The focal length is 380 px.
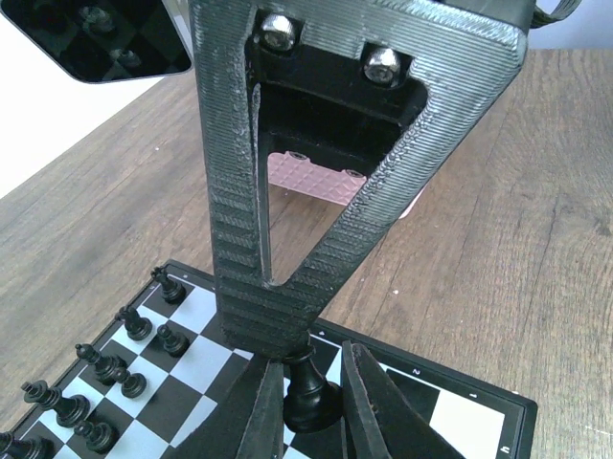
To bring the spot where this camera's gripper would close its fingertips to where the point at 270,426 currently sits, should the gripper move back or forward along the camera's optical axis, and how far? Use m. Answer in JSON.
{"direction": "back", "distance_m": 0.032}

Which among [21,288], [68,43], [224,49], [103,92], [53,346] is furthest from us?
[103,92]

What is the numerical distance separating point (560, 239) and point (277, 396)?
0.935ft

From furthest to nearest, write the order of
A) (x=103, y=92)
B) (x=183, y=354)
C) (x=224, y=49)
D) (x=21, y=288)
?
(x=103, y=92), (x=21, y=288), (x=183, y=354), (x=224, y=49)

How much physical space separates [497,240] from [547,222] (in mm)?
43

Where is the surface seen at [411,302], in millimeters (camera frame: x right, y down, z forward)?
(72, 50, 268)

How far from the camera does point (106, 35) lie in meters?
0.114

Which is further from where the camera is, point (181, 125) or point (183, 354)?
point (181, 125)

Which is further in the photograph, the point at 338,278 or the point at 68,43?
the point at 68,43

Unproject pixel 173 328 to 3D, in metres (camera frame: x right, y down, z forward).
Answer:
(-0.100, 0.070, 0.273)

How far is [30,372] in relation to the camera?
291mm

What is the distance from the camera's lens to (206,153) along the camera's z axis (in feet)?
0.244

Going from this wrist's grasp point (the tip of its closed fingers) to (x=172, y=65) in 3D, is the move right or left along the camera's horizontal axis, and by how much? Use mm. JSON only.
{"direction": "left", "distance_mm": 49}

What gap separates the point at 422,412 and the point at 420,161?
178mm

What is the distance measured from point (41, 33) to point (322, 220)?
256mm

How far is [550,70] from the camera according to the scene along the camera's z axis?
440 millimetres

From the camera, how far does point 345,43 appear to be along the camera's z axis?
0.218 feet

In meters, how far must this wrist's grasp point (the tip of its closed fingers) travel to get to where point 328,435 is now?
0.133

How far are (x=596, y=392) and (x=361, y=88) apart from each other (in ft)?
0.760

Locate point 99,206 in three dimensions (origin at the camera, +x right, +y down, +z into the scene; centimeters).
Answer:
(-24.6, -3.1, 43.3)

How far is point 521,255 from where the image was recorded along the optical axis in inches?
10.89

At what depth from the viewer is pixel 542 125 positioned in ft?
1.226

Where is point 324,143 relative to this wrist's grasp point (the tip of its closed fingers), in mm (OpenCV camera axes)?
(4, -62, 18)

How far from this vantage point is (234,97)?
0.071 m

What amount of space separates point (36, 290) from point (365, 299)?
31.3 cm

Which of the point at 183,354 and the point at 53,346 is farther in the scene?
the point at 53,346

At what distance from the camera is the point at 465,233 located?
301 millimetres
